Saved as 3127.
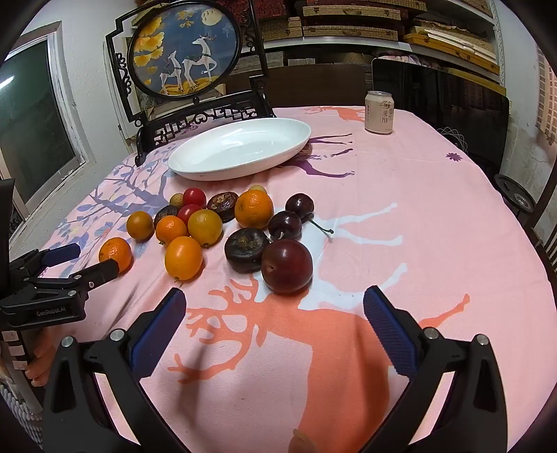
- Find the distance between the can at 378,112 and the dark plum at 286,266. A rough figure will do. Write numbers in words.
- thirty-nine centimetres
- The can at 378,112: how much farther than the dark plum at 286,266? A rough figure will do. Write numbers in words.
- twenty-one centimetres
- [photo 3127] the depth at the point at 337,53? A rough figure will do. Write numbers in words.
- eighty-nine centimetres
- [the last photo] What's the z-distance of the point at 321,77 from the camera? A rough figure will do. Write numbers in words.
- ninety-four centimetres
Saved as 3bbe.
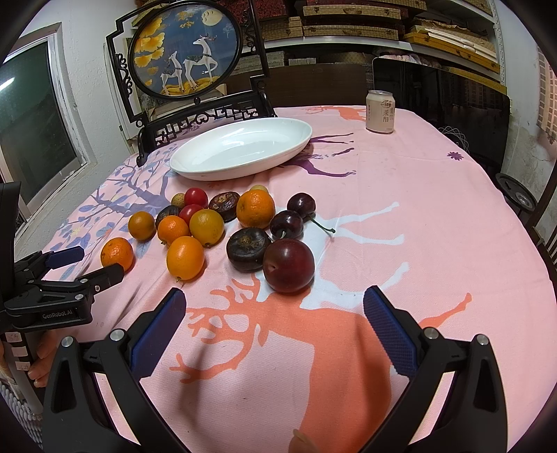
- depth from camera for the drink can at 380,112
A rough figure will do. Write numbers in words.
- thirty-five centimetres
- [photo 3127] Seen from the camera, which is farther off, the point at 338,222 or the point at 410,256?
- the point at 338,222
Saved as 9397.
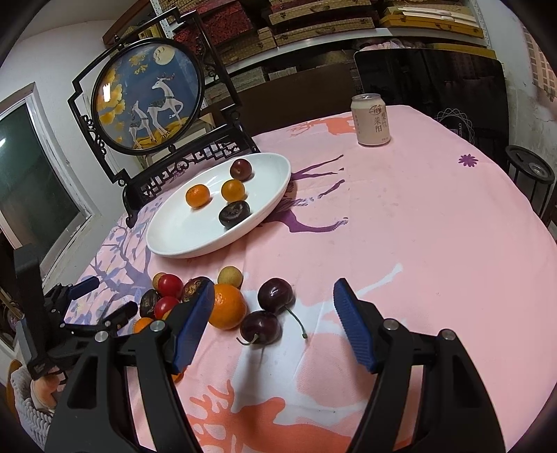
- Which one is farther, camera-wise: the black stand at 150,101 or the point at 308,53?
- the point at 308,53
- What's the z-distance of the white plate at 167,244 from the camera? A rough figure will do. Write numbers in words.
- thirty centimetres
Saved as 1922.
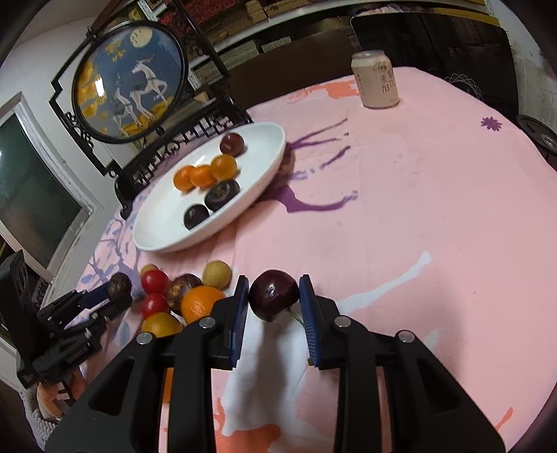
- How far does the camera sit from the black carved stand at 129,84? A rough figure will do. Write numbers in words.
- thirty-one centimetres
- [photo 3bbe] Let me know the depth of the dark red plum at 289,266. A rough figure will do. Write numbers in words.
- fifteen centimetres
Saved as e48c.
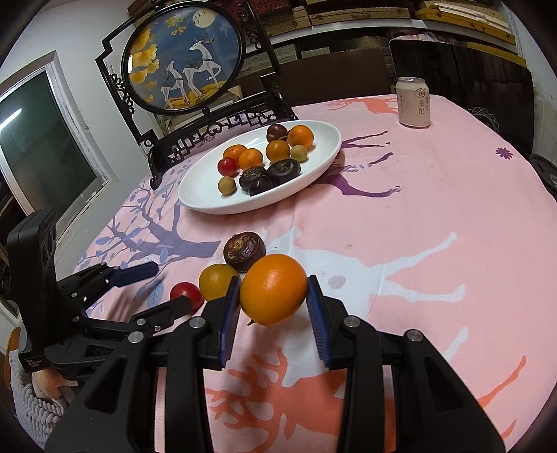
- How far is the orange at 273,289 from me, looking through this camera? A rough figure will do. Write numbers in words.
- eleven centimetres
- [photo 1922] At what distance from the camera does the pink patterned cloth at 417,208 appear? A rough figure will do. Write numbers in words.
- fourteen centimetres
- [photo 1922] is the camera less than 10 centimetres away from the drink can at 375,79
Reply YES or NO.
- NO
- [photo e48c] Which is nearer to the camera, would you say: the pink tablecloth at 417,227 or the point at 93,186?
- the pink tablecloth at 417,227
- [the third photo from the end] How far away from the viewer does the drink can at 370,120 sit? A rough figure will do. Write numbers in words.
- thirty centimetres
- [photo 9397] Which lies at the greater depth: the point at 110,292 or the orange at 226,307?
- the point at 110,292
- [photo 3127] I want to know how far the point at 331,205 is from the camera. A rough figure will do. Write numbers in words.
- twenty-four centimetres
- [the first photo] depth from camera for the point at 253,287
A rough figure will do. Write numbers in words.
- seventeen centimetres
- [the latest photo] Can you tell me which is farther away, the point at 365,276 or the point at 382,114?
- the point at 382,114
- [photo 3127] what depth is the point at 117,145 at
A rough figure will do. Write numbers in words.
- one hundred nine centimetres
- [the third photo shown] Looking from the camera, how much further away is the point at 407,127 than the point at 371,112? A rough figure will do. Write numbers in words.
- six centimetres
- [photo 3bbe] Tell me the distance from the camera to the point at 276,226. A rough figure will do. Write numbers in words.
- twenty centimetres
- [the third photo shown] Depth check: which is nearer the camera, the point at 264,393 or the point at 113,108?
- the point at 264,393
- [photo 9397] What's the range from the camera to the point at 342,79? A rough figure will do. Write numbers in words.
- eighty-five centimetres
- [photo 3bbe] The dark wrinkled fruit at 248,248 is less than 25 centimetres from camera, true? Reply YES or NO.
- YES
